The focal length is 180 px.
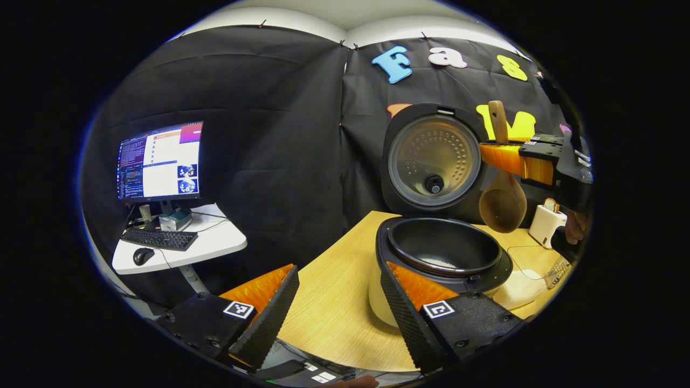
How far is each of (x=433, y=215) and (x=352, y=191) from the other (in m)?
0.681

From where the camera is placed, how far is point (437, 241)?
0.329 m

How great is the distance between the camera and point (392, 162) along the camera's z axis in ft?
1.102

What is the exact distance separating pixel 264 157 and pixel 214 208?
0.385 m

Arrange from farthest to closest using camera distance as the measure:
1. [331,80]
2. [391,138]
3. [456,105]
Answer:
[331,80]
[456,105]
[391,138]

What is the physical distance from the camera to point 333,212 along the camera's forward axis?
1.031 m

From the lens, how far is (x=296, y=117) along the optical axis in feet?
2.580

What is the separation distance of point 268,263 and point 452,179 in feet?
3.299

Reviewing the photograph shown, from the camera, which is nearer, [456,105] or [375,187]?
[456,105]

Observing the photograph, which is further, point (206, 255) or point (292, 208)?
point (292, 208)

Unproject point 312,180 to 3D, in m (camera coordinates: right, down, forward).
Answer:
(-0.163, -0.105, 0.932)

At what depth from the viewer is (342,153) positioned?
98.3 cm

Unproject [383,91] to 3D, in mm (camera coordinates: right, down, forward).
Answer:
(235, -696, 808)

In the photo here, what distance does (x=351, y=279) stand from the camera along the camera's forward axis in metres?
0.373

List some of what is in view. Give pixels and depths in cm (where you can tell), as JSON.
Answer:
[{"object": "monitor", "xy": [159, 161]}, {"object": "white chopstick holder", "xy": [544, 223]}, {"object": "white side table", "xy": [215, 250], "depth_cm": 34.3}, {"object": "little white rice", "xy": [437, 263]}, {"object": "wooden spoon", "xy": [504, 202]}, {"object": "keyboard", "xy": [156, 240]}]

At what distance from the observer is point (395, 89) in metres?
0.754

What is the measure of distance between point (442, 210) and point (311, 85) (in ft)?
3.140

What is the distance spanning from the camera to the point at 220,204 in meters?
0.681
